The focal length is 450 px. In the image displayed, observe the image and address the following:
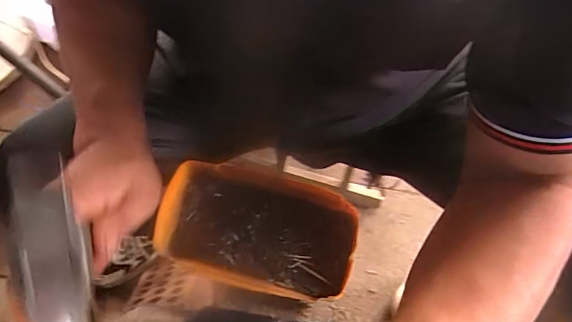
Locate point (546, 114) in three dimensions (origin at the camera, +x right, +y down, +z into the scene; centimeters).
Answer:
(19.0, -3.4, 32.5)

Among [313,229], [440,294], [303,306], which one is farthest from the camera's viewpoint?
[303,306]

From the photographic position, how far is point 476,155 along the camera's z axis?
36.3 cm

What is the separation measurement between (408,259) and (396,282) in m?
0.048

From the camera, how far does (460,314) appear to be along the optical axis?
278 mm

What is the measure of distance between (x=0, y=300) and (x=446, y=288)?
84.2 cm

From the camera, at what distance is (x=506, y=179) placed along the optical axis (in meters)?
0.334

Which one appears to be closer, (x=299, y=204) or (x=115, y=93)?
(x=115, y=93)

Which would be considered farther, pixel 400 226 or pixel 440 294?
pixel 400 226

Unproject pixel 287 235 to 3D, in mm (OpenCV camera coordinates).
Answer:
(1, 84, 506)

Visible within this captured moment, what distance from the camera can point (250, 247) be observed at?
0.503 metres

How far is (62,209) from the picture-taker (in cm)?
18.9

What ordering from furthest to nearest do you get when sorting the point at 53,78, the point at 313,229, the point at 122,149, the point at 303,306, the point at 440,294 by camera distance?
the point at 303,306 → the point at 53,78 → the point at 313,229 → the point at 122,149 → the point at 440,294

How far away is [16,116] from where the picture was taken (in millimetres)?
947

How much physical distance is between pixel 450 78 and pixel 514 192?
0.227m

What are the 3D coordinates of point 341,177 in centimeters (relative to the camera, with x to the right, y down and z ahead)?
(10.9, 3.3, 87.8)

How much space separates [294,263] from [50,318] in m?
0.341

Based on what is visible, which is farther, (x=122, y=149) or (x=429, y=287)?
(x=122, y=149)

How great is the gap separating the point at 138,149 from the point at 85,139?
49mm

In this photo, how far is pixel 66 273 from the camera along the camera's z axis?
0.606 feet

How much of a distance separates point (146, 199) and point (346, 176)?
1.927 feet

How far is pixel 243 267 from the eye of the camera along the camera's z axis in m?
0.499

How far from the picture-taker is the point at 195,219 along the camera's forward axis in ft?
1.698
